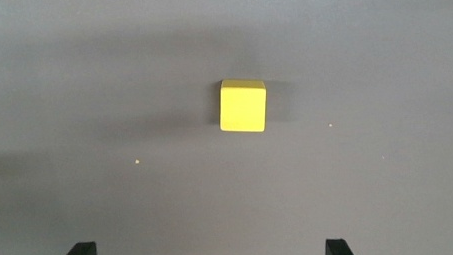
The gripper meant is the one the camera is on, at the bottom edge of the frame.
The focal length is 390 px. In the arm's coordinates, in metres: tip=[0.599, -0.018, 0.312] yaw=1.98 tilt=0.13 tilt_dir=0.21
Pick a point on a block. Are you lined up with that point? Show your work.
Block: pixel (244, 106)
Going straight down, the gripper lands at: (230, 102)
Gap right in the picture ≈ 0.015 m
Gap up in the picture ≈ -0.004 m
Picture right, in the arm's axes = (cos(yaw), sin(yaw)) = (cos(1.98), sin(1.98)) = (-0.398, 0.917)
Picture up, in the arm's axes = (-sin(yaw), cos(yaw)) = (-0.917, -0.398)
Move = gap right * picture right + gap up * picture up = 0.015 * (-0.398, 0.917) + (-0.004) * (-0.917, -0.398) = (-0.002, 0.015) m
Target = tip + move = (0.599, -0.018) + (-0.002, 0.015) = (0.597, -0.003) m
Distance to move = sqrt((-0.002)^2 + 0.015^2) = 0.015 m
Lined up (within 0.02 m)? 0.015 < 0.02, so yes
